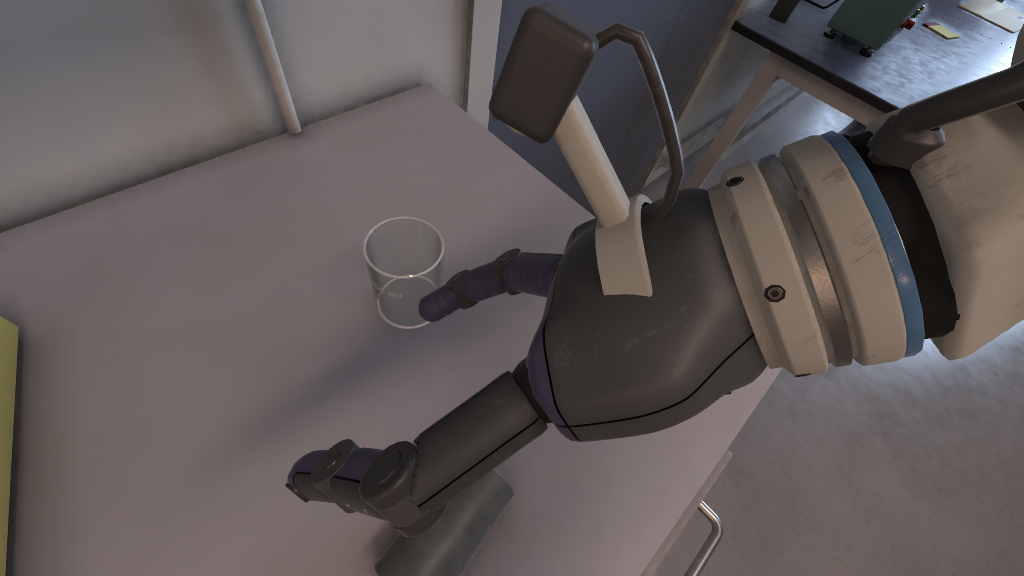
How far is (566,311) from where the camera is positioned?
112 mm

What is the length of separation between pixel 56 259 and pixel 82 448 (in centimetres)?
21.1

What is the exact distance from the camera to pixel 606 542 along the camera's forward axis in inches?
13.85

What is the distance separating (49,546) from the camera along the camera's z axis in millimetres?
299

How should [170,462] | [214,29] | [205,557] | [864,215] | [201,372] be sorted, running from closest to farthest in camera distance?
[864,215]
[205,557]
[170,462]
[201,372]
[214,29]

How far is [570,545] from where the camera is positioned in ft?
1.137

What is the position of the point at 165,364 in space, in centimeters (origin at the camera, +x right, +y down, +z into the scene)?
(-31.4, 6.9, 37.9)

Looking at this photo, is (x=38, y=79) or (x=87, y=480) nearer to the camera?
(x=87, y=480)

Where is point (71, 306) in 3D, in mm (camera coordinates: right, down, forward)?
(-416, 17, 395)

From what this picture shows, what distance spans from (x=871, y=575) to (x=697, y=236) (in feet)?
5.612

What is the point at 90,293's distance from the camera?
40.5 cm

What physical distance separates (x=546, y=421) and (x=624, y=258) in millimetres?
52

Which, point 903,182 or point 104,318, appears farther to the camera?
point 104,318

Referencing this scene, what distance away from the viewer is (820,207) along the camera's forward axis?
88 mm

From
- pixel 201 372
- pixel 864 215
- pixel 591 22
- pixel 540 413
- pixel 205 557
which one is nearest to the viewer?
pixel 864 215

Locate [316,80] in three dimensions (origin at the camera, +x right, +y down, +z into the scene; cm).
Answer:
(-26.3, -27.9, 56.3)

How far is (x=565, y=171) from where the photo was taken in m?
1.313

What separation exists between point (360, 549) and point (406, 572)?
68 mm

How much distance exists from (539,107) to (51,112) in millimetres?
558

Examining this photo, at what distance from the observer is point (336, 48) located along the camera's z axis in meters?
0.552

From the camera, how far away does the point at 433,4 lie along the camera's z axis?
1.992 feet

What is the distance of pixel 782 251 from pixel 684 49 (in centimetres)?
151.4
